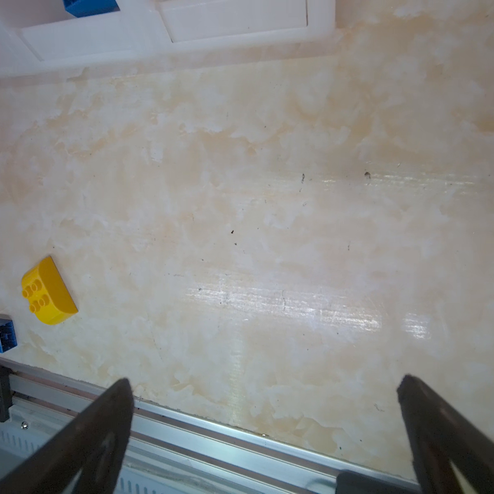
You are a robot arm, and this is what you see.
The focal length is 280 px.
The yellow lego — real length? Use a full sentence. The span of the yellow lego along its longest direction is 5.9 cm.
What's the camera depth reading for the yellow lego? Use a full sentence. The yellow lego has a depth from the camera of 28.1 cm.
